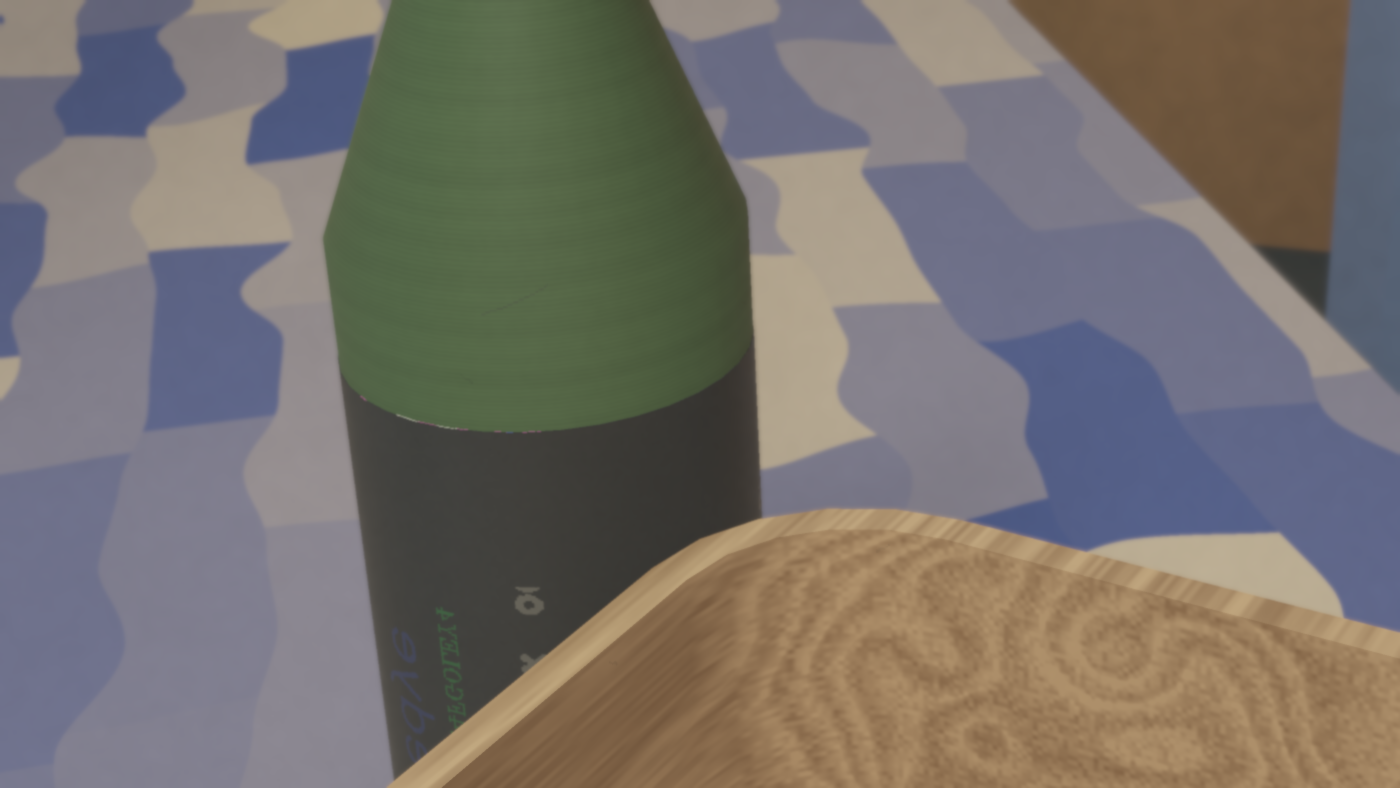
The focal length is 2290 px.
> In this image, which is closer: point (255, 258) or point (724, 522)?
Point (724, 522)
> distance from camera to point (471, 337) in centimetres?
Roughly 25.4 centimetres
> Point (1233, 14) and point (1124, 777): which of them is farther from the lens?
Point (1233, 14)
